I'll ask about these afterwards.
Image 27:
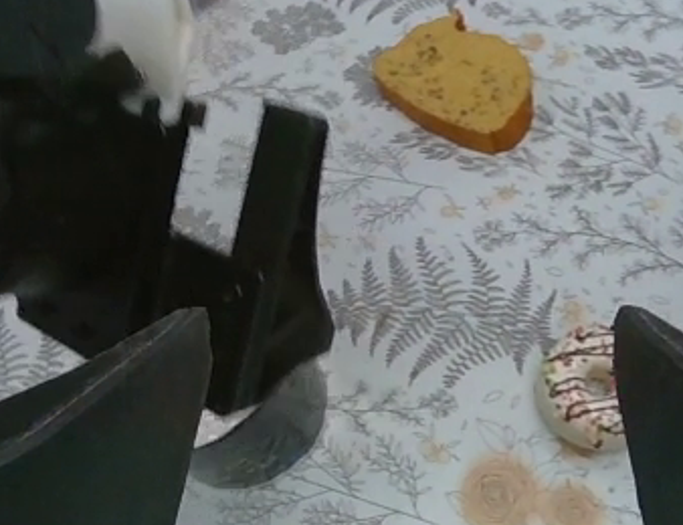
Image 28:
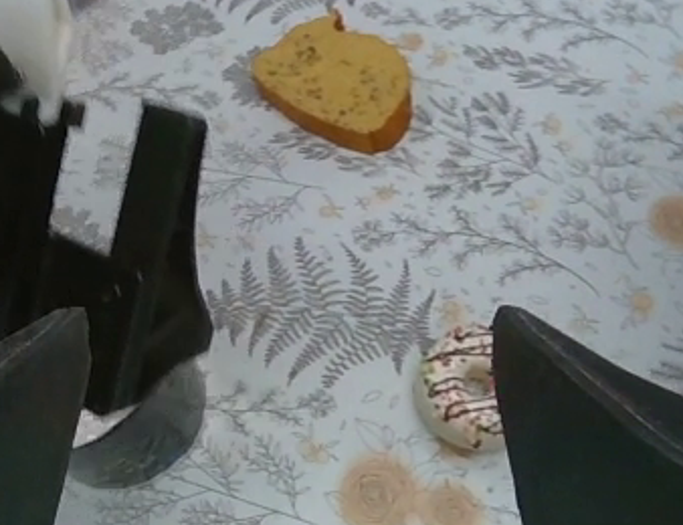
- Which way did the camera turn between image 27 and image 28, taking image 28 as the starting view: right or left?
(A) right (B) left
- B
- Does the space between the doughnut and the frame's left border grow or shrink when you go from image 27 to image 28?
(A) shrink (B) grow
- A
